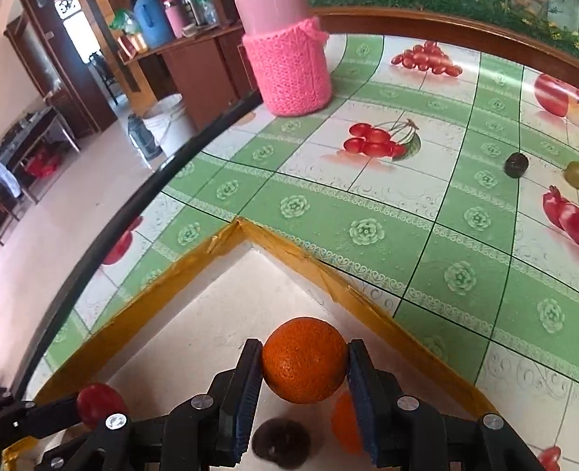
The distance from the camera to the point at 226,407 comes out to 7 cm.
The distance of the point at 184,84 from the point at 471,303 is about 161 cm.
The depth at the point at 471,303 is 14 cm.
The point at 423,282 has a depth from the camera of 16 cm.
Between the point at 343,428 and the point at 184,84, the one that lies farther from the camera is the point at 184,84.
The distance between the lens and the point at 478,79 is 27 cm.
